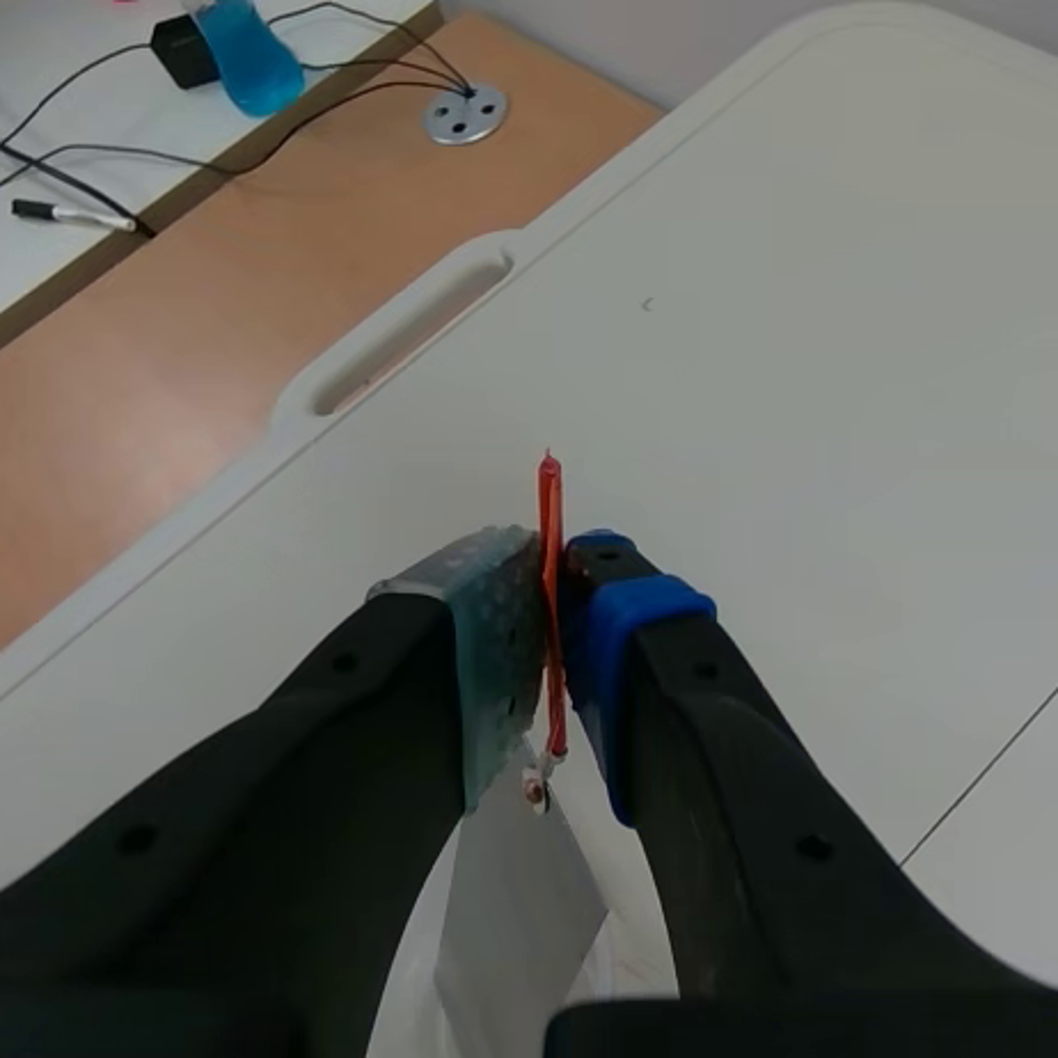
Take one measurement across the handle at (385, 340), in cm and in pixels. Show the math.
Actual size ≈ 13.0 cm
Edge pixels: (279, 424), (519, 236)
Size in pixels = √((519 - 279)² + (424 - 236)²) = 305 px
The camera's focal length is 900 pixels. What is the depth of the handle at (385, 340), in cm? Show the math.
Distance = focal length × actual size / size in pixels = 900 × 13.0 / 305 = 38.4 cm
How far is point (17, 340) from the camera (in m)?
0.732
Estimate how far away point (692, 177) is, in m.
0.394
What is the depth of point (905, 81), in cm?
40.0
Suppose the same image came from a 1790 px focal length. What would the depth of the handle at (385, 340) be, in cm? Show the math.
Distance = focal length × actual size / size in pixels = 1790 × 13.0 / 305 = 76.3 cm
